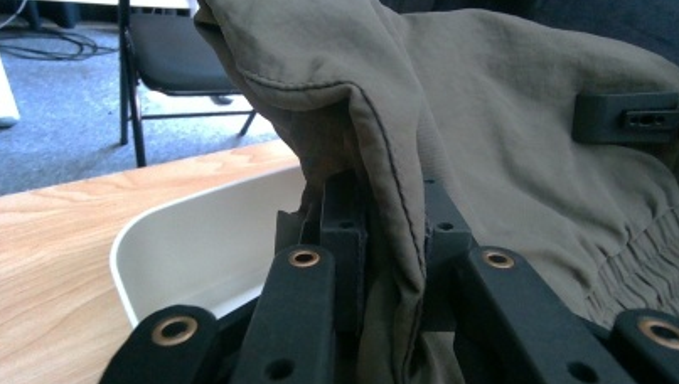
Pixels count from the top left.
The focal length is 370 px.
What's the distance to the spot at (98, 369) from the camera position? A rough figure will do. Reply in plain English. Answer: The depth is 9 inches.
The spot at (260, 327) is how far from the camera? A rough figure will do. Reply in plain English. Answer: Estimated at 2 inches.
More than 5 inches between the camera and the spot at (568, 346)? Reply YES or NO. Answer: NO
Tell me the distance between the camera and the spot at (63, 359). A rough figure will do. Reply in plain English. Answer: Looks like 9 inches.
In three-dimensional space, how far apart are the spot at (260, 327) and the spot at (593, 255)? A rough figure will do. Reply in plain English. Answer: Roughly 6 inches in a straight line.
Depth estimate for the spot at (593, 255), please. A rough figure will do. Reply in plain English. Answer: About 6 inches.
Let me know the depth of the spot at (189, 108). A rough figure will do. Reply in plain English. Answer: Close to 58 inches.
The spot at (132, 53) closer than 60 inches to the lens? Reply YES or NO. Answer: YES
